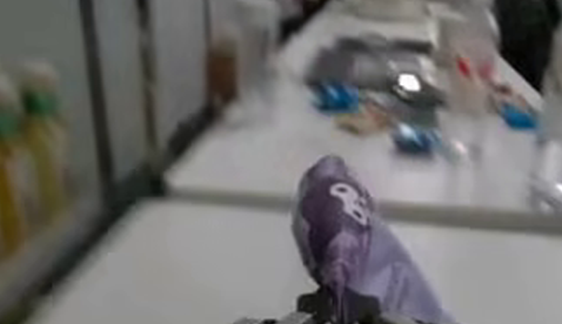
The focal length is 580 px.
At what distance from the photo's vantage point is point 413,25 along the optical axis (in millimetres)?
2056

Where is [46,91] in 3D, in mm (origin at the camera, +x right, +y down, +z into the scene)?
(-280, -84, 696)

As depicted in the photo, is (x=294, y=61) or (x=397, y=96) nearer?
(x=397, y=96)

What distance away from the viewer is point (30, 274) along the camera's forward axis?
0.647 metres

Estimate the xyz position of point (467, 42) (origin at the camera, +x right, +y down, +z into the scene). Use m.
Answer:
(0.256, -0.164, 0.779)

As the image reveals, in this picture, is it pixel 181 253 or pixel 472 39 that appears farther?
pixel 472 39

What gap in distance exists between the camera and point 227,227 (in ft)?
1.974

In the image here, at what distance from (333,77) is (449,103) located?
41.0 centimetres

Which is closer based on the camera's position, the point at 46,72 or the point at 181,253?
the point at 181,253

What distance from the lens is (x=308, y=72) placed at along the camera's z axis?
124.2 centimetres

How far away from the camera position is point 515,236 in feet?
1.919

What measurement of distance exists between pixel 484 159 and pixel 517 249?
9.88 inches

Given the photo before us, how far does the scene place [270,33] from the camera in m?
0.888

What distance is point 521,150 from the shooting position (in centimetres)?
81.8

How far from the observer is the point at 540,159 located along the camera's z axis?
671 millimetres

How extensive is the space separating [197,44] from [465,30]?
2.295 m

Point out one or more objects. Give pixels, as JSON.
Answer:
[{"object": "purple fabric", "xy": [347, 241]}]

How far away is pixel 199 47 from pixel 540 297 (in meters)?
2.655
